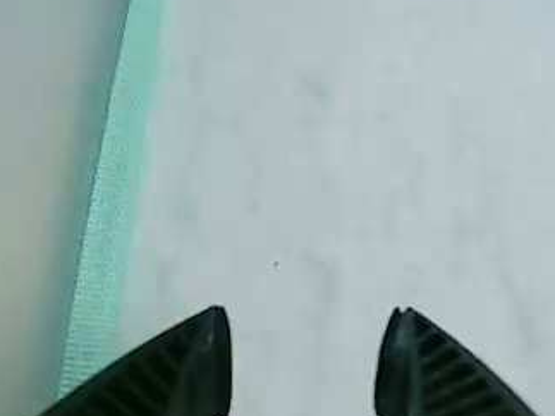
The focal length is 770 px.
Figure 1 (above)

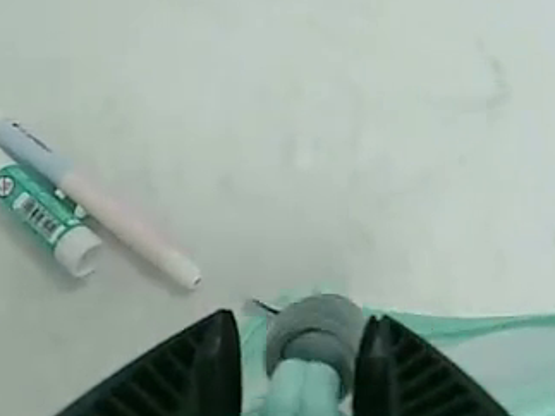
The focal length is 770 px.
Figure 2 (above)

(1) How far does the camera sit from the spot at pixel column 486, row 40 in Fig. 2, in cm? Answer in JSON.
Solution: {"answer_cm": 31.2}
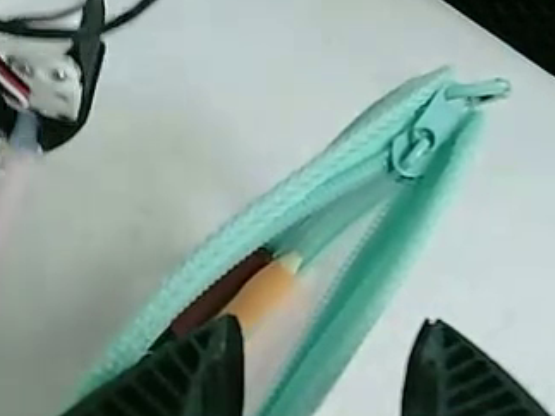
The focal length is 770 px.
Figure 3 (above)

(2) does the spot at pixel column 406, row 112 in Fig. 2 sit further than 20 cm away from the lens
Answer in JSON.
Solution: {"answer": true}
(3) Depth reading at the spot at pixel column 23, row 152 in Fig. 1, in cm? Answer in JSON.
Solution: {"answer_cm": 20.8}
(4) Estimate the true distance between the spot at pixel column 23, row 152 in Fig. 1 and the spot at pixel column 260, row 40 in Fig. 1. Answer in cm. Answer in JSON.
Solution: {"answer_cm": 8.0}
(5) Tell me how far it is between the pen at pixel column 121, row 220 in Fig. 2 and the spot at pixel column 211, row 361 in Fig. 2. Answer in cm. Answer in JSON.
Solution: {"answer_cm": 20.9}
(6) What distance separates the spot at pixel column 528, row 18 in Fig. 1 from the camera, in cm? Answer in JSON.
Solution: {"answer_cm": 27.0}
